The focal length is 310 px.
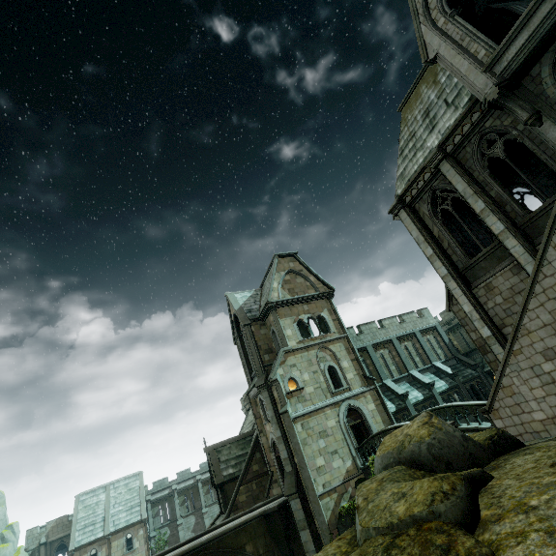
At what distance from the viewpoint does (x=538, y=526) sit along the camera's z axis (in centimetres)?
416

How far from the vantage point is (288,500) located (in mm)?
20169

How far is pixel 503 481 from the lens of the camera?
5919mm

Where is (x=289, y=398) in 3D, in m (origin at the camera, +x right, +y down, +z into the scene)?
(0.85, 8.53, 21.84)

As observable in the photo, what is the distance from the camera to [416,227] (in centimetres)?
1671

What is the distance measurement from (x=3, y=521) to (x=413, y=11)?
66122 millimetres

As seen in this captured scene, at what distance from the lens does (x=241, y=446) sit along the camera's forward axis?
29.8 m

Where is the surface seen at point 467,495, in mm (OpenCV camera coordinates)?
(3275, 3756, 5273)

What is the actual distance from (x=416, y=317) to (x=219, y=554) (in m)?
26.1

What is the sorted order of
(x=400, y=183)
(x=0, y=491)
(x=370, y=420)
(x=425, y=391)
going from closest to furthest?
(x=400, y=183), (x=370, y=420), (x=425, y=391), (x=0, y=491)

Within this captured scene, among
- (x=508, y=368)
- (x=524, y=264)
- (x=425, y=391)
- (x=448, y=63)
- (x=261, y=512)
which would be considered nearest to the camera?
(x=508, y=368)

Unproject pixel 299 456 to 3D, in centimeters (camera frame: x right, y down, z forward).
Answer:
(138, 1140, 1975)

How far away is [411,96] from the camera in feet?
63.2

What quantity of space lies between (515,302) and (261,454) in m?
24.5

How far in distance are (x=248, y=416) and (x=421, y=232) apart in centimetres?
3376

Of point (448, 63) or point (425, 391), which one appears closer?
point (448, 63)

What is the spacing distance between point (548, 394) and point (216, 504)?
53338 millimetres

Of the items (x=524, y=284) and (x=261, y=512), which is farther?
(x=261, y=512)

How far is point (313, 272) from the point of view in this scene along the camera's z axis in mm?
28119

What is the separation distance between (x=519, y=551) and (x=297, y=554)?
20237 millimetres

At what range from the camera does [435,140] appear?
15.7 metres

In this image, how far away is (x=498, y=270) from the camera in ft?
44.8

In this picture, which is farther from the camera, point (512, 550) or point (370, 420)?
point (370, 420)
